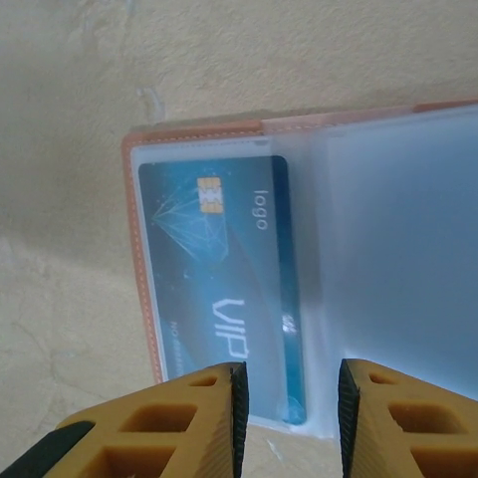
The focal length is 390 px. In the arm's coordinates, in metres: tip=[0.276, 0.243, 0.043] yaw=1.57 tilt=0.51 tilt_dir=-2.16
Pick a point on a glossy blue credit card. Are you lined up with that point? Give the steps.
Glossy blue credit card: pixel (217, 218)
Spot straight below the gripper: (327, 340)
Offset right in the image ≈ -0.037 m
Offset up in the image ≈ 0.033 m
Image right, in the arm's axes = (cos(yaw), sin(yaw)) = (cos(1.57), sin(1.57)) = (0.001, 1.000)
Image up, in the arm's axes = (-sin(yaw), cos(yaw)) = (-1.000, 0.001)
Move = offset right * image right + offset up * image up = -0.037 * (0.001, 1.000) + 0.033 * (-1.000, 0.001) = (-0.033, -0.037) m
Goal = tip + move = (0.276, 0.243) + (-0.033, -0.037) = (0.243, 0.206) m
Distance to move = sqrt((-0.033)^2 + (-0.037)^2) = 0.050 m
Lined up (within 0.02 m)? 0.050 >= 0.02, so no
